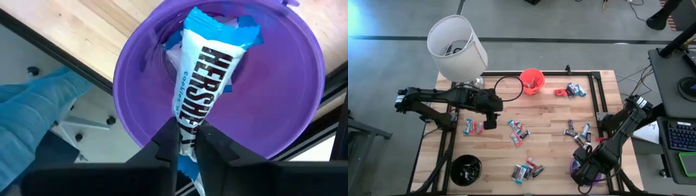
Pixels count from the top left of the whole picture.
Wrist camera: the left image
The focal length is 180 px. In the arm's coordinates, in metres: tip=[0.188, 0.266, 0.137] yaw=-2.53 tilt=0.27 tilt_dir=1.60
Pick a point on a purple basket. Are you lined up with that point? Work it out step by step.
Purple basket: pixel (296, 103)
Going straight down, the gripper lands at: (189, 126)
Offset right in the image ~ 0.075 m
Offset up in the image ~ 0.001 m
Image right, in the arm's axes = (cos(yaw), sin(yaw)) = (cos(-2.53), sin(-2.53)) = (-0.819, -0.574)
Image up, in the arm's axes = (-sin(yaw), cos(yaw)) = (0.574, -0.819)
Move = offset right * image right + offset up * image up = 0.075 * (-0.819, -0.574) + 0.001 * (0.574, -0.819) = (-0.061, -0.044) m
New position = tip + move = (0.188, 0.266) + (-0.061, -0.044) = (0.127, 0.222) m
Length of the move = sqrt((-0.061)**2 + (-0.044)**2) = 0.075 m
Lined up (within 0.02 m)? 0.075 >= 0.02, so no
